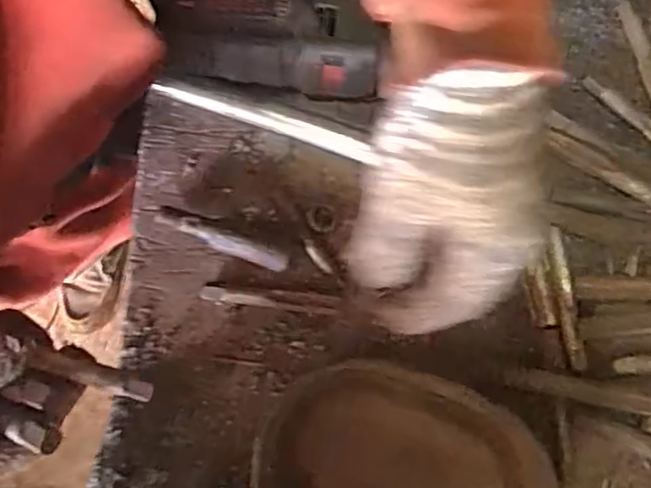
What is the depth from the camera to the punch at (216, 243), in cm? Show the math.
Edges: (157, 216), (292, 264)
Real span parallel to the image plane: about 10.6 cm
Span in the image = sqrt((292 - 157)^2 + (264 - 216)^2) = 143 px
Focal length: about 650 px
Distance from the camera = focal length * real span / span in the image = 650 * 10.6 / 143 = 48.2 cm
